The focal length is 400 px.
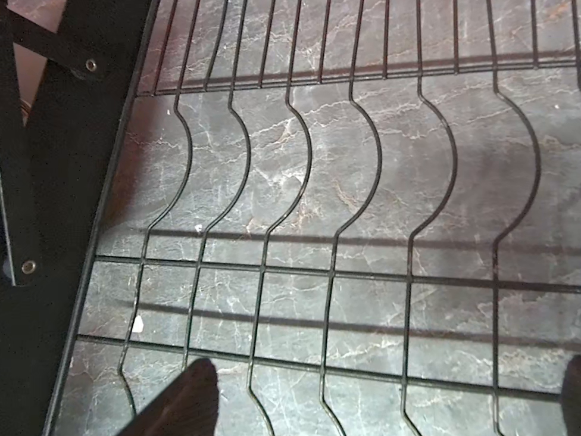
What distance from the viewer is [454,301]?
0.18m

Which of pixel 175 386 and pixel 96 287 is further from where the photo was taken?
pixel 96 287

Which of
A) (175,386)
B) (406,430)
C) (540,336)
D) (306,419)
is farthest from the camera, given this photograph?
(306,419)

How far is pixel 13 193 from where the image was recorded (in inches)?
8.20

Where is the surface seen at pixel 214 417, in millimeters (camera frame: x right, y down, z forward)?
(-16, 44, 112)

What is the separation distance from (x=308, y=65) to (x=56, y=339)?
18.2 centimetres

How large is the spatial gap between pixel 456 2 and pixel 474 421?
0.19 m

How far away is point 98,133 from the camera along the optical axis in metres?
0.24

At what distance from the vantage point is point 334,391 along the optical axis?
20.3cm

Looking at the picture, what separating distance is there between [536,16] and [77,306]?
275 millimetres

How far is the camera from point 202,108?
26.5cm

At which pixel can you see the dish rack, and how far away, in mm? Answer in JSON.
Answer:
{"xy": [68, 177], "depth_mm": 232}

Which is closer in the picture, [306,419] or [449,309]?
[449,309]

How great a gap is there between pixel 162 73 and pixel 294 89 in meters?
0.10

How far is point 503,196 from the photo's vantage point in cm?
17.4

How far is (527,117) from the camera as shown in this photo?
172 mm

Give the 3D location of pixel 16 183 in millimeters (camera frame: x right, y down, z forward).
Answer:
(-115, -17, 209)

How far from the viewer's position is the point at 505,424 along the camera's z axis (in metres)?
0.17
